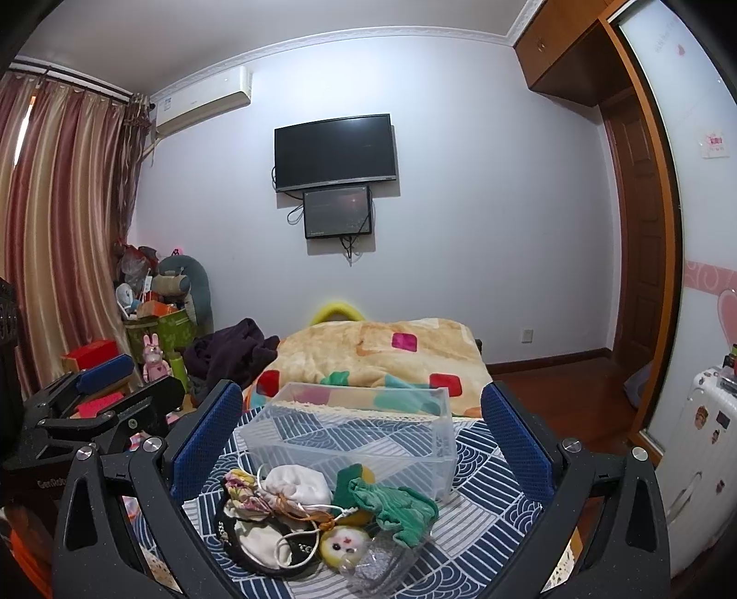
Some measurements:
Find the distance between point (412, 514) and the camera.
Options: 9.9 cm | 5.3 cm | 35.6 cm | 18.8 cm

18.8 cm

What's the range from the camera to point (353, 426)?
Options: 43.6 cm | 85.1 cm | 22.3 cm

43.6 cm

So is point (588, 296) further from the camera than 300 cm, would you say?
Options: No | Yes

No

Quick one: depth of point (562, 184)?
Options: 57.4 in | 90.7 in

57.4 in

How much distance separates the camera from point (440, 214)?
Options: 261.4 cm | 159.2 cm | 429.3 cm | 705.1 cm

159.2 cm

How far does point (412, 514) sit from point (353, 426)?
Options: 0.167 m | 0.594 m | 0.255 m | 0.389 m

0.255 m

